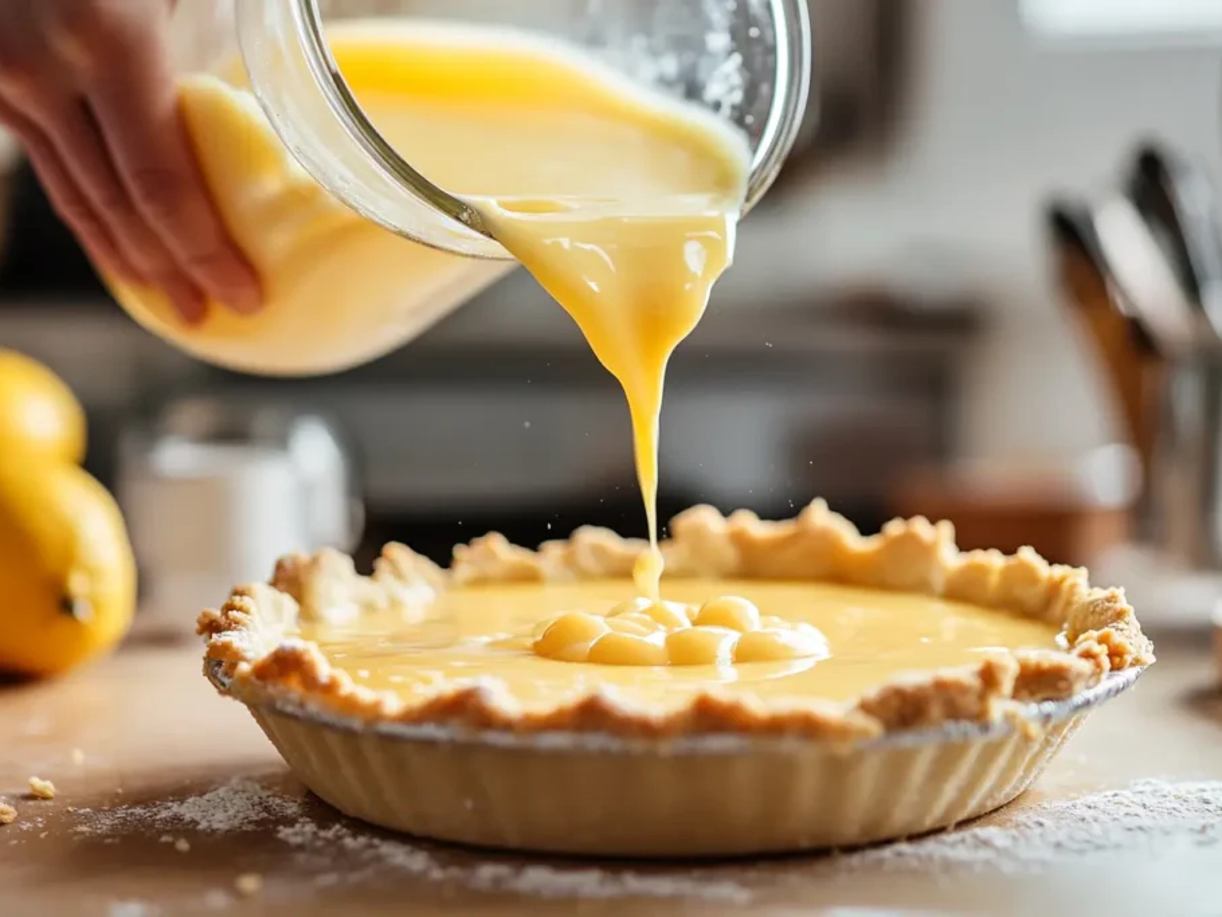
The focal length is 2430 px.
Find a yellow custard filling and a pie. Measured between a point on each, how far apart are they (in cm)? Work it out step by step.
Yellow custard filling: at (768, 663), depth ~ 62.5 cm
Pie: at (680, 686), depth ~ 60.1 cm
Offset in the image plane ~ 2.4 cm
Depth offset = 62.5 - 60.1 = 2.4 cm
Total distance = sqrt(offset in the image plane**2 + depth offset**2) = sqrt(2.4**2 + 2.4**2) = 3.4 cm
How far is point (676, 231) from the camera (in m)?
0.659
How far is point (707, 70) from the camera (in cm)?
69.5
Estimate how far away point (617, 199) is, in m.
0.676
